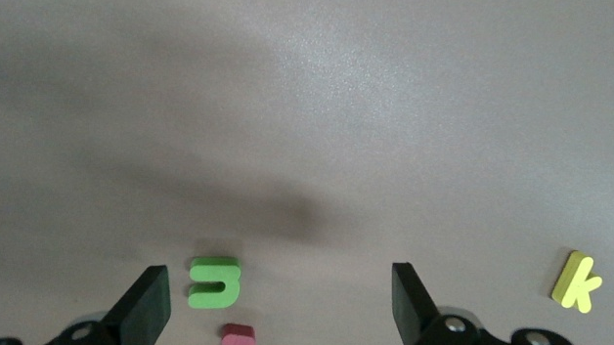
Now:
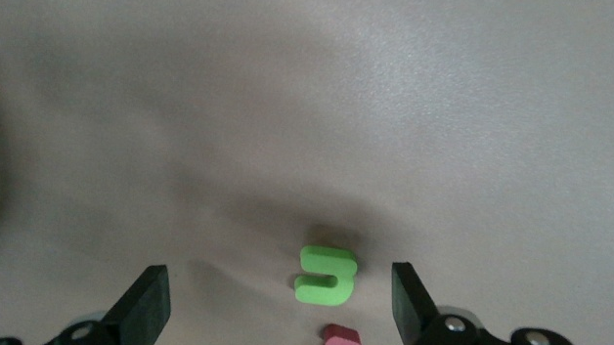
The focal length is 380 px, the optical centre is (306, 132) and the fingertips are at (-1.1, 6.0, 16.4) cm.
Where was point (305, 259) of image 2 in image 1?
[194, 270]
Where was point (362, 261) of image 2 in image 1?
[252, 264]
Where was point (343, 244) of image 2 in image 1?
[230, 252]
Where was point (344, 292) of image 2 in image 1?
[232, 295]
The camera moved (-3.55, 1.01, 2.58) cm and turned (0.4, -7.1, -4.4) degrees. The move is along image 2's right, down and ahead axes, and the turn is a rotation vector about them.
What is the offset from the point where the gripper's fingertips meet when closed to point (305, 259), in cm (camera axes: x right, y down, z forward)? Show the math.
Same point in image 1: (194, 270)
Lens distortion: small
With the camera's turn undone = (194, 270) rotated by (-0.4, 7.1, 4.4) degrees = (233, 262)
Parallax in x = 233 - 305 = -72 px
Pixels from centre = 233 - 306 = -73 px
Depth = (focal length * move right - pixels from centre * move ahead) / parallax = (380 * (-3.55) - (-73) * 2.58) / (-72) = (-1349 - (-188.34)) / (-72) = -1160.66 / (-72) = 16.1 cm
Right of the camera = (x - centre x) * depth / focal length = (305 - 306) * 16.1 / 380 = 0.0 cm
Down from the camera = (y - centre y) * depth / focal length = (259 - 132) * 16.1 / 380 = 5.4 cm
Offset = (right, down, depth) - fingertips = (0.0, 5.4, 16.1) - (-1.1, 6.0, 16.4) = (1.1, -0.6, -0.3) cm
Is that point where the fingertips would close? yes
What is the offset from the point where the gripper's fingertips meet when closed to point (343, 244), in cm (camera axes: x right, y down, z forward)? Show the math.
Same point in image 1: (230, 252)
Lens distortion: small
With the camera's turn undone = (230, 252) rotated by (-0.4, 7.1, 4.4) degrees = (269, 248)
Parallax in x = 269 - 343 = -74 px
Pixels from centre = 269 - 306 = -37 px
Depth = (focal length * move right - pixels from centre * move ahead) / parallax = (380 * (-3.55) - (-37) * 2.58) / (-74) = (-1349 - (-95.46)) / (-74) = -1253.54 / (-74) = 16.9 cm
Right of the camera = (x - centre x) * depth / focal length = (343 - 306) * 16.9 / 380 = 1.6 cm
Down from the camera = (y - centre y) * depth / focal length = (244 - 132) * 16.9 / 380 = 5.0 cm
Offset = (right, down, depth) - fingertips = (1.6, 5.0, 16.9) - (-1.1, 6.0, 16.4) = (2.7, -1.0, 0.5) cm
Is that point where the fingertips would close? maybe
